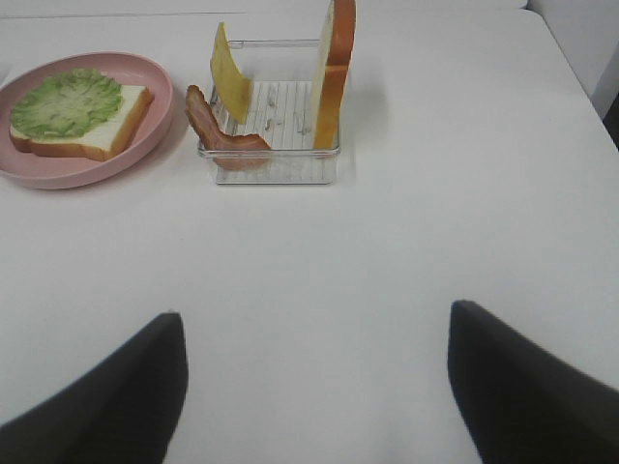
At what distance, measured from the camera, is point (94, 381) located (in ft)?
0.278

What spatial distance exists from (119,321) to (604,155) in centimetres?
47.3

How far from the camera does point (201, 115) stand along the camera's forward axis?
17.49 inches

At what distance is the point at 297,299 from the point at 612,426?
33.2 cm

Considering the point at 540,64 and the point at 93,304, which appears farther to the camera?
the point at 540,64

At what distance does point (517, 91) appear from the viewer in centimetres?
55.0

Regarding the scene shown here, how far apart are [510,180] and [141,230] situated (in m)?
0.349

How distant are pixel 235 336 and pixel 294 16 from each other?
0.473 meters

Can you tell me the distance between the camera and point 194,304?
393 millimetres

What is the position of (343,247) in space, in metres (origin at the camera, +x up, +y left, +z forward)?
(-0.030, -0.030, 0.423)

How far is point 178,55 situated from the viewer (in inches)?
24.56

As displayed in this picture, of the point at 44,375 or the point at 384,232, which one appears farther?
the point at 384,232

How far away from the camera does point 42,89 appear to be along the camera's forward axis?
543 millimetres

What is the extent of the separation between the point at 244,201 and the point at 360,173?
118 mm

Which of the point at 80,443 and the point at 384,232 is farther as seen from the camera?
the point at 384,232

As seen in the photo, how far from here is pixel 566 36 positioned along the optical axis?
58.7 centimetres

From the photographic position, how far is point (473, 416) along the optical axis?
106 millimetres

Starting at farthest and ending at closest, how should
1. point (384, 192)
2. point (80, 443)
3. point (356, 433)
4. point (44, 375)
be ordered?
point (384, 192), point (44, 375), point (356, 433), point (80, 443)

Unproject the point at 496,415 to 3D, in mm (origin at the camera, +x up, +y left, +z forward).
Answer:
(-39, -36, 95)

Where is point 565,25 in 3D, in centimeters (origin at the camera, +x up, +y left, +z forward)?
(22.8, -30.8, 58.9)

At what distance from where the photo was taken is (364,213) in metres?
0.446

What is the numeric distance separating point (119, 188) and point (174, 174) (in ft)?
0.177

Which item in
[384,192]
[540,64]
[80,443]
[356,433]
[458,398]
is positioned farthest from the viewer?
[540,64]
